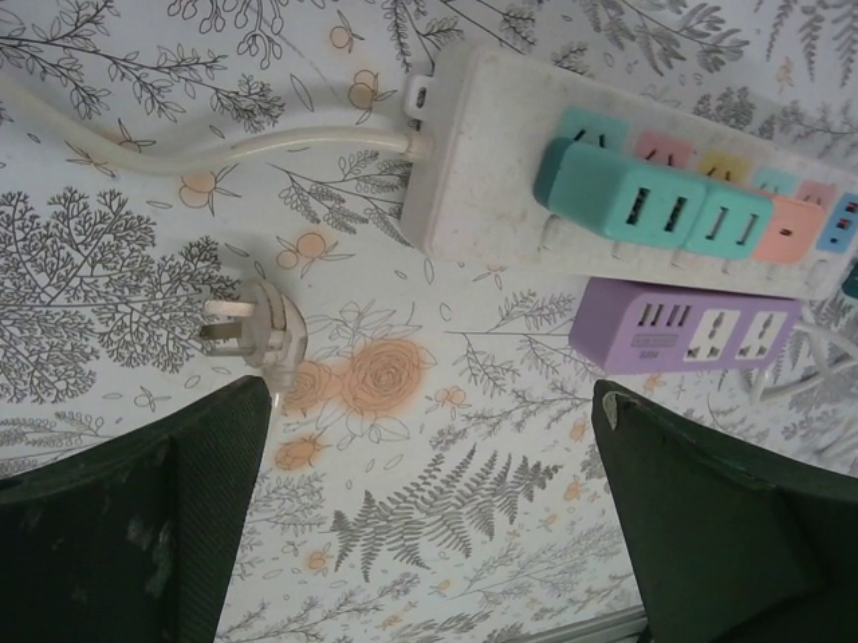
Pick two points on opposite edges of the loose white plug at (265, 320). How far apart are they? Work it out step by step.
Actual size ≈ 2.9 cm
Opposite edges: (239, 356), (284, 295)
Size in the image = √((284 − 239)² + (356 − 295)²) = 76 px
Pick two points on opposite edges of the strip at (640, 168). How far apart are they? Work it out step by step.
Actual size ≈ 7.8 cm
Opposite edges: (620, 277), (653, 102)
Size in the image = √((653 − 620)² + (277 − 102)²) = 178 px
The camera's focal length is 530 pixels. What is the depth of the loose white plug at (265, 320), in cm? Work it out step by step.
Distance = focal length × actual size ÷ size in the image = 530 × 2.9 ÷ 76 = 20.2 cm
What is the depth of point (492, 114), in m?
0.185
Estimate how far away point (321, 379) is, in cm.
24.4
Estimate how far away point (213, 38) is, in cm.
16.8
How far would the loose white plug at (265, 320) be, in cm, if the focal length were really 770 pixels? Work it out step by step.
Distance = focal length × actual size ÷ size in the image = 770 × 2.9 ÷ 76 = 29.4 cm
